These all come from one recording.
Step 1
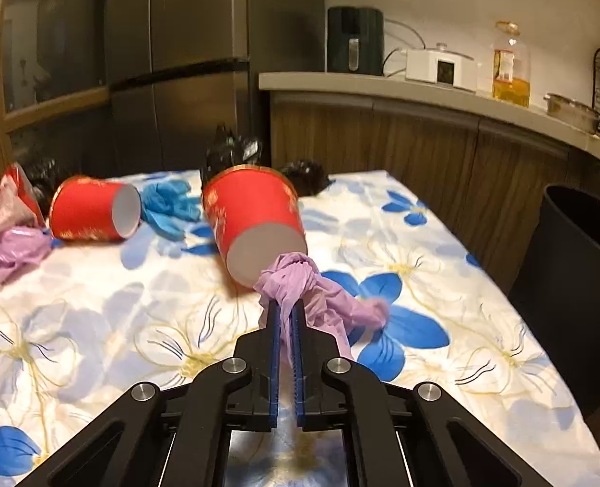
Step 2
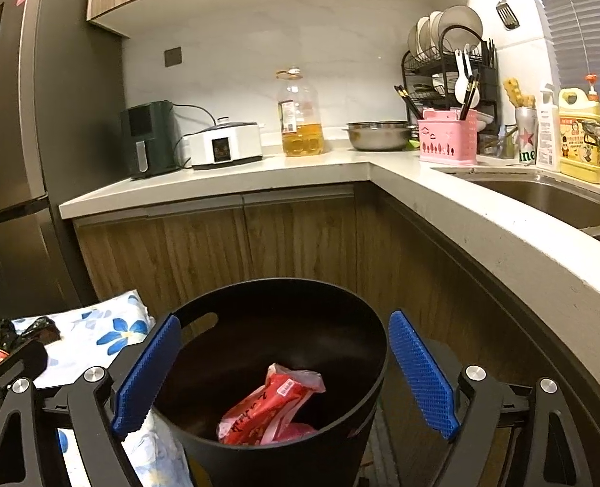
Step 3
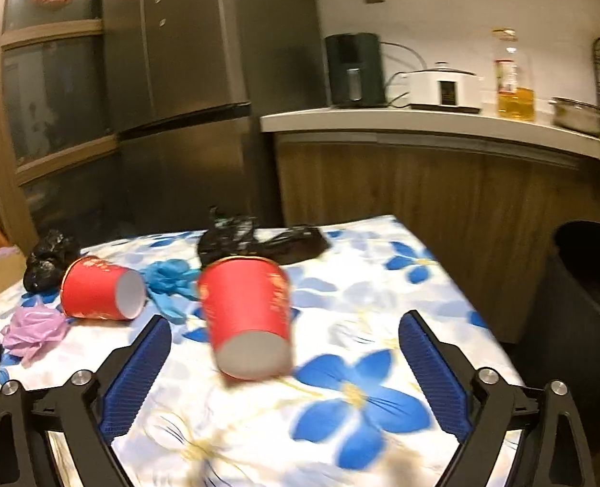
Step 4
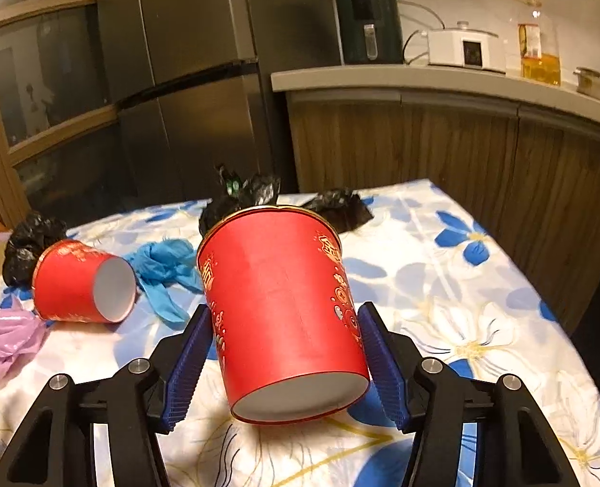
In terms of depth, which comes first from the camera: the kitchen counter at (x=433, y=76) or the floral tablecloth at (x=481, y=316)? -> the floral tablecloth
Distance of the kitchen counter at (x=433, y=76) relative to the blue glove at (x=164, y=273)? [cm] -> Around 65.0 centimeters, point to point.
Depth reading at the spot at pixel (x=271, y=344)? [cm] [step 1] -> The camera is 9.3 centimeters from the spot at pixel (x=271, y=344).
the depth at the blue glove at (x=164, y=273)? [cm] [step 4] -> The camera is 22.6 centimeters from the blue glove at (x=164, y=273).
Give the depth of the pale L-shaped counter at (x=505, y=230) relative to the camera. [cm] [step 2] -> It's roughly 20.7 centimeters from the lens.
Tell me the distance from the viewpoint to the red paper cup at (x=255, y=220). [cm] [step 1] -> The camera is 16.6 centimeters from the red paper cup at (x=255, y=220).
